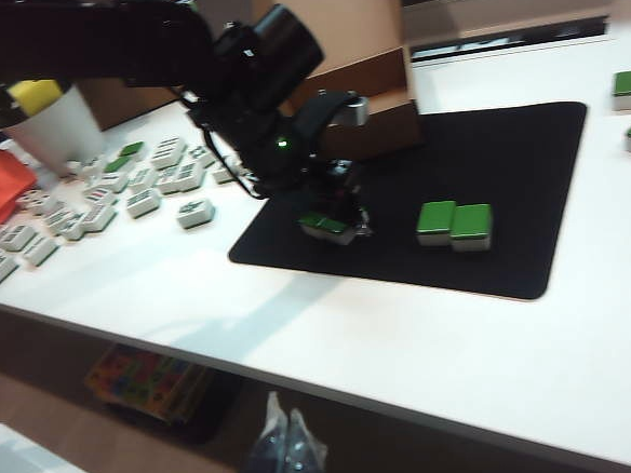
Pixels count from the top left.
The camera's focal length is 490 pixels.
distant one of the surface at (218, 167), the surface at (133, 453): surface at (133, 453)
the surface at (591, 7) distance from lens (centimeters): 69
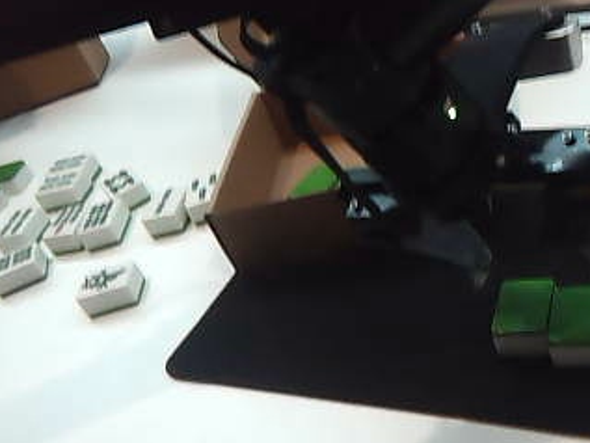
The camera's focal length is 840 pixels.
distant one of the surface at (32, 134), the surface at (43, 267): surface at (32, 134)
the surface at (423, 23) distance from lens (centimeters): 34
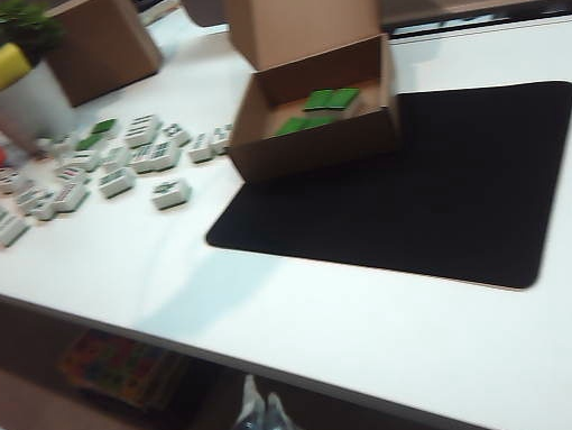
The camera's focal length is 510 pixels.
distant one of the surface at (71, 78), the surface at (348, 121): surface at (71, 78)
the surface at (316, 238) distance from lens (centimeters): 53
